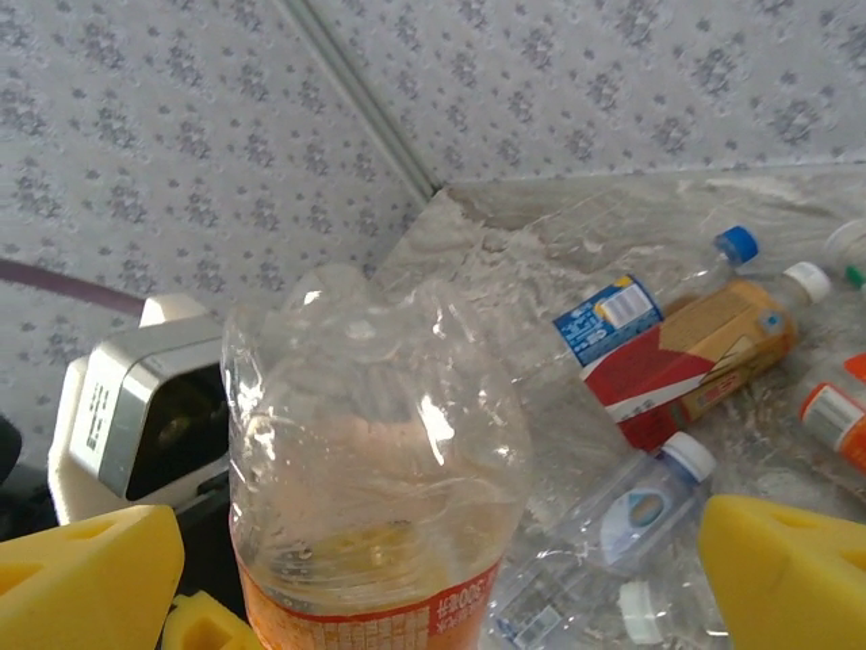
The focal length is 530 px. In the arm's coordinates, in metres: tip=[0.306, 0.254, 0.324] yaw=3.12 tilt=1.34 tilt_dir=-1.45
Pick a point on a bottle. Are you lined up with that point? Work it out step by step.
Bottle: at (543, 603)
Where the gripper would land if lowered straight down: (445, 529)
Offset right in the image ≈ -0.093 m, after correcting for the viewing angle (in raw pixels, the point is right of the landing spot)
Offset up in the image ≈ 0.106 m, after correcting for the viewing angle (in raw pixels, the point is below the landing spot)
Image right, in the arm's axes = (cos(yaw), sin(yaw)) = (cos(3.12), sin(3.12)) = (-1.000, 0.022)
Image up, in the arm's axes = (-sin(yaw), cos(yaw)) = (-0.022, -1.000)
Move = offset right × image right + offset up × image up = -0.093 × (-1.000, 0.022) + 0.106 × (-0.022, -1.000) = (0.091, -0.108) m
Target = tip + move = (0.306, 0.254) + (0.091, -0.108) = (0.397, 0.146) m
Distance to move = √(0.091² + (-0.108)²) = 0.141 m
Lined up (within 0.02 m)? 0.141 ≥ 0.02, so no
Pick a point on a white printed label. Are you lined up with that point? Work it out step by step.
White printed label: at (831, 416)
Where the gripper would land if lowered straight down: (445, 529)
Offset right in the image ≈ 0.117 m
Offset up in the image ≈ 0.146 m
Image right, in the arm's axes = (cos(yaw), sin(yaw)) = (cos(3.12), sin(3.12)) = (-1.000, 0.022)
Image up, in the arm's axes = (-sin(yaw), cos(yaw)) = (-0.022, -1.000)
Move = offset right × image right + offset up × image up = 0.117 × (-1.000, 0.022) + 0.146 × (-0.022, -1.000) = (-0.120, -0.143) m
Target = tip + move = (0.306, 0.254) + (-0.120, -0.143) = (0.186, 0.111) m
Distance to move = √((-0.120)² + (-0.143)²) = 0.187 m
Lined up (within 0.02 m)? 0.187 ≥ 0.02, so no
